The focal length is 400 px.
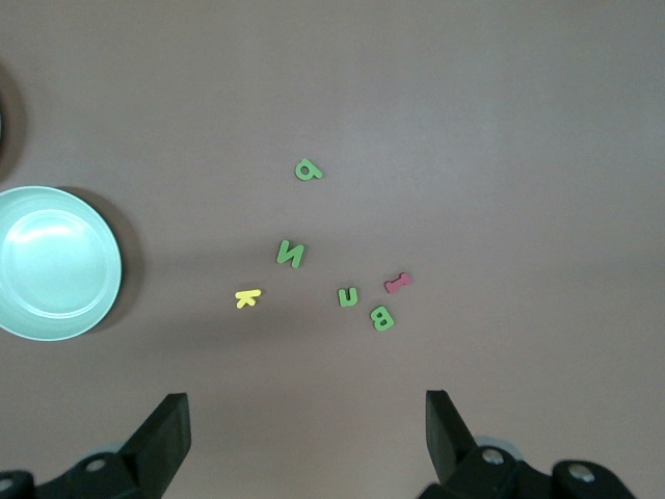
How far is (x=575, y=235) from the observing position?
53.3cm

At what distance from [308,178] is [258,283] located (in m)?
0.153

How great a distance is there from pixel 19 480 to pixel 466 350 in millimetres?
530

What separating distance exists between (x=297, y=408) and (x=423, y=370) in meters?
0.183

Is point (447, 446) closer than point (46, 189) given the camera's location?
Yes

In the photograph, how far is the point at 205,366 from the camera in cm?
55.0

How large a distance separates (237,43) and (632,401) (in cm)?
72.4

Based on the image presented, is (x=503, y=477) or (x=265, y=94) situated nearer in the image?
(x=503, y=477)

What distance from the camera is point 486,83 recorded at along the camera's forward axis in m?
0.506

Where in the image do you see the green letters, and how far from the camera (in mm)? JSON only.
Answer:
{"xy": [378, 324], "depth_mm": 542}

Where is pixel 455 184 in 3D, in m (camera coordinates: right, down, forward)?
(0.157, -0.087, 0.522)

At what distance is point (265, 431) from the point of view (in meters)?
0.565

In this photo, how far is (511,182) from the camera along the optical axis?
52.3 centimetres

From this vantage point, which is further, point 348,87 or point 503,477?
point 348,87

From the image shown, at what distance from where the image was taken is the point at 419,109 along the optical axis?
50.9cm

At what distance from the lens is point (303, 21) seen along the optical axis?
1.619 ft

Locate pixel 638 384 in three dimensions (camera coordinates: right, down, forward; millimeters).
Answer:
(429, 188, 563)

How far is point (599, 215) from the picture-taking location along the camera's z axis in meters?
0.530
